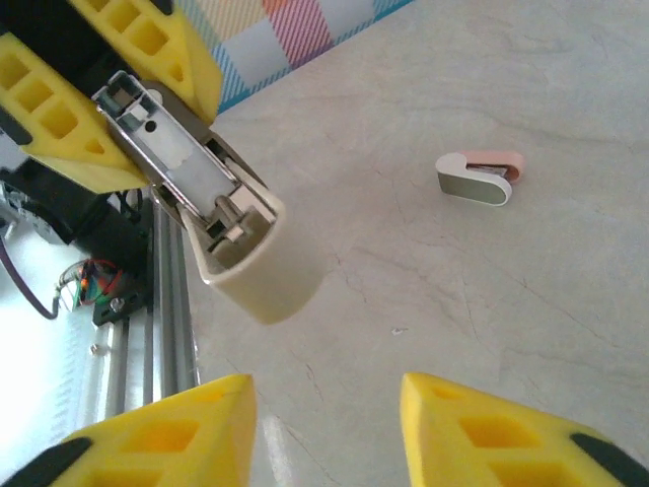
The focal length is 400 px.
### What distance is the spot at pixel [572, 188] from the camera at?
a) 43 cm b) 31 cm
b

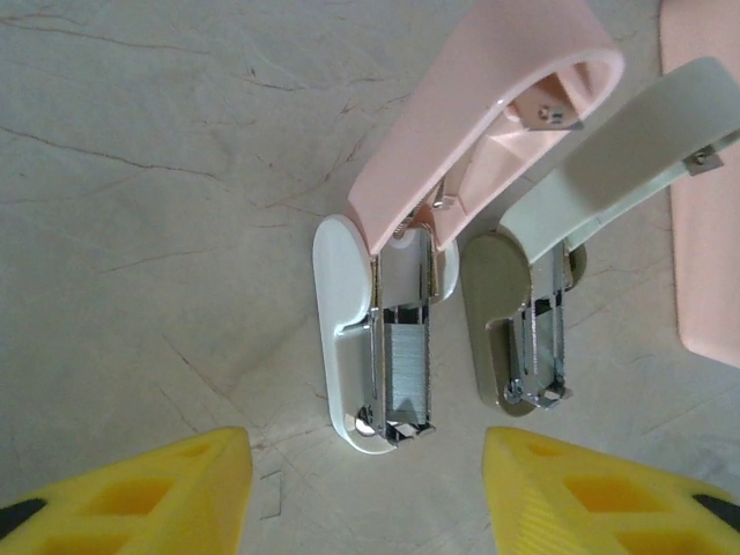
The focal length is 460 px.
### What distance is the spot at pixel [427, 177] from the camera at?
a) 8 cm b) 24 cm c) 14 cm
a

